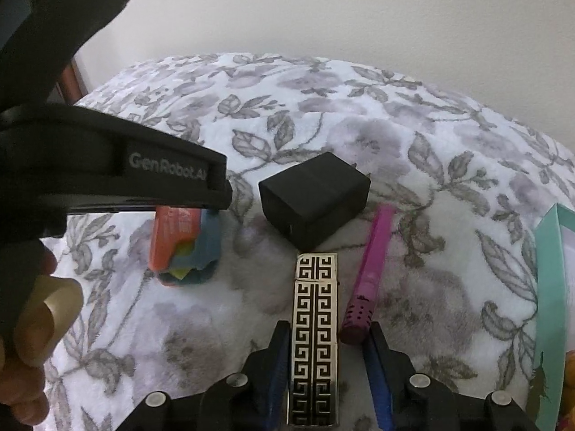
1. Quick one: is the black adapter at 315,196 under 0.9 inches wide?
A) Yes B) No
B)
